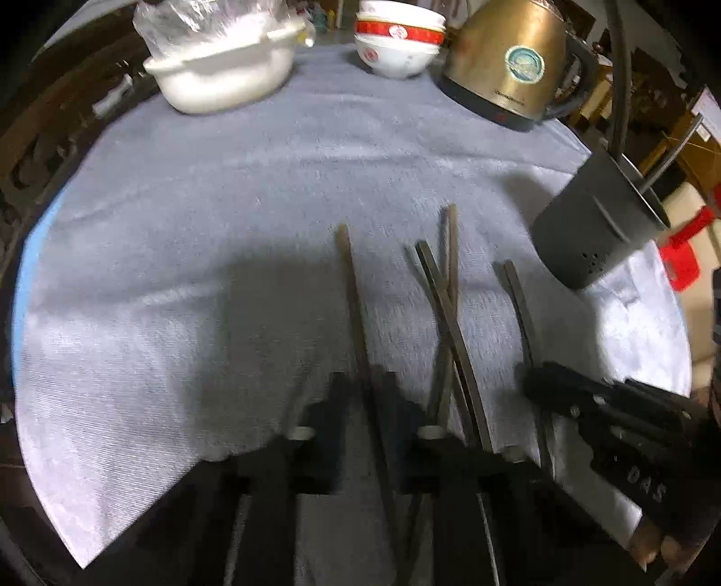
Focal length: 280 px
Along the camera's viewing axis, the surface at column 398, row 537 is 103mm out.
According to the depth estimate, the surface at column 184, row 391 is 117mm from the camera.
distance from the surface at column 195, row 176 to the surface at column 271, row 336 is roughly 149mm
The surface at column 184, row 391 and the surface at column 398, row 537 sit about 132mm from each other.
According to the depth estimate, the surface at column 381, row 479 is 115mm from the camera.
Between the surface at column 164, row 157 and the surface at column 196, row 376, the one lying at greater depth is the surface at column 164, row 157.
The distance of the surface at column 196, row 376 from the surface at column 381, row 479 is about 106mm.
